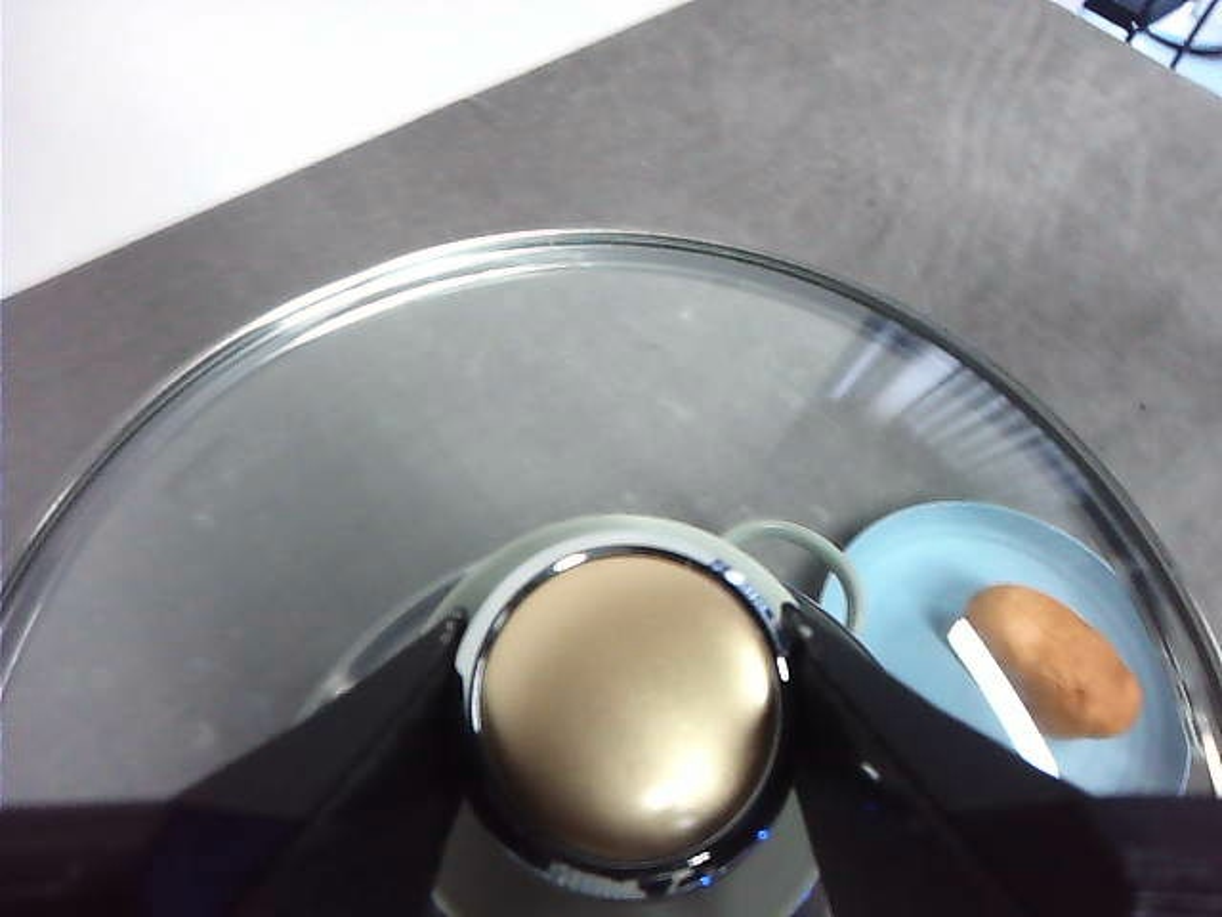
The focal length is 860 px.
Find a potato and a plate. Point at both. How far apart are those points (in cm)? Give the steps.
Potato: pixel (1075, 686), depth ~ 42.2 cm
Plate: pixel (927, 554), depth ~ 51.0 cm
Gap in the image plane ~ 6.8 cm
Depth gap = 51.0 - 42.2 = 8.8 cm
Straight-line distance = sqrt(gap in the image plane**2 + depth gap**2) = sqrt(6.8**2 + 8.8**2) = 11.1 cm
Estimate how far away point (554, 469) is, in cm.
52.2
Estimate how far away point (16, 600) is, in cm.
16.1
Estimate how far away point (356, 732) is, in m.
0.092
